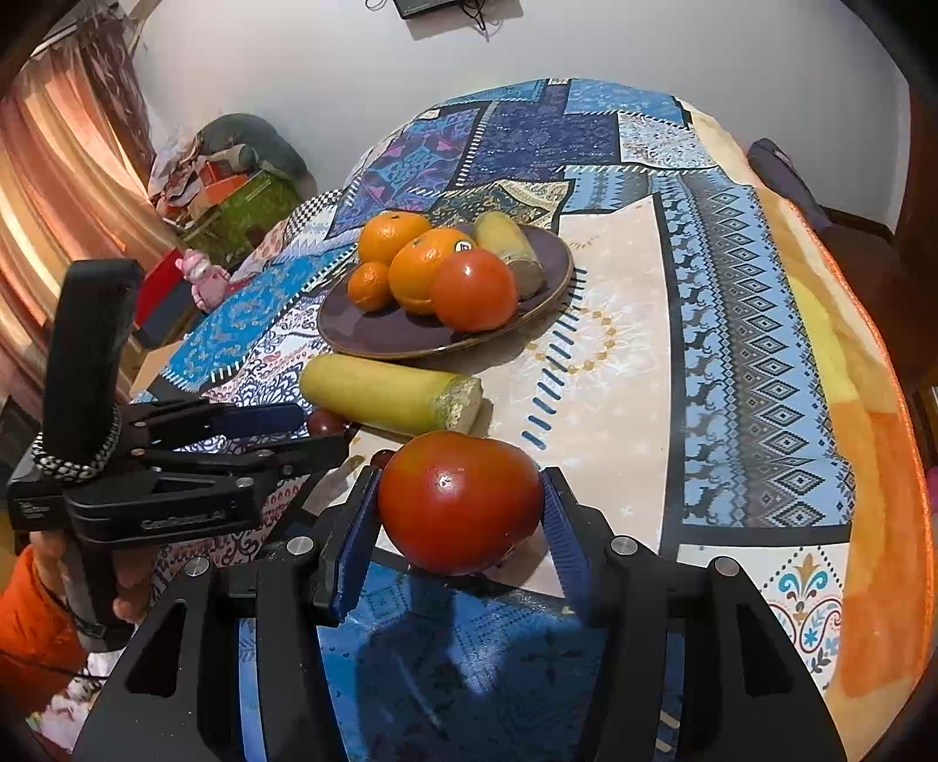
Of the two, the red tomato at (461, 502) and the pink toy at (203, 282), the one nearest the camera is the red tomato.
For the red tomato at (461, 502), the width is forty-nine millimetres.
